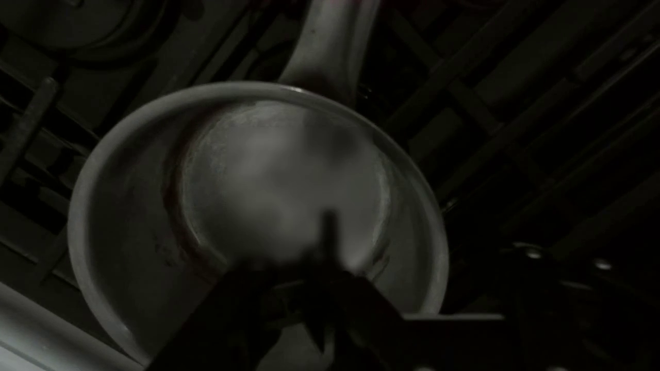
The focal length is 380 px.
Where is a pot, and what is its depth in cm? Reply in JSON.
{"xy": [124, 216], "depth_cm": 17.3}
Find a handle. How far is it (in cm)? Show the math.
Pixel: (330, 47)
Edges: (299, 36), (365, 53)
Span in the image = sqrt((365 - 299)^2 + (53 - 36)^2) = 68 px
Real span: about 2.3 cm
Depth = focal length * real span / span in the image = 380 * 2.3 / 68 = 12.9 cm
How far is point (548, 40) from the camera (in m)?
0.202
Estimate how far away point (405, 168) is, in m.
0.132
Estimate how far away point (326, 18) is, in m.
0.118
